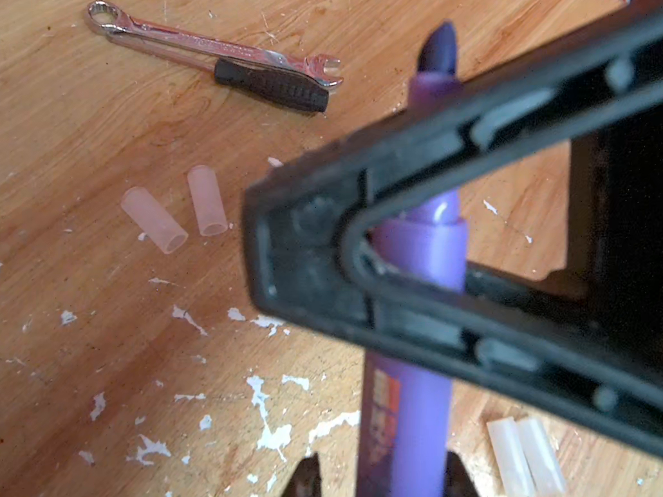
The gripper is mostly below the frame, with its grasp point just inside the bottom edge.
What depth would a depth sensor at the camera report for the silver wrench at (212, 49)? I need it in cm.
29.3 cm
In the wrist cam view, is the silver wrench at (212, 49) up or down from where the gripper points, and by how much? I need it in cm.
up 5.8 cm
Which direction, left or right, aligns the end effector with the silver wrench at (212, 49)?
left
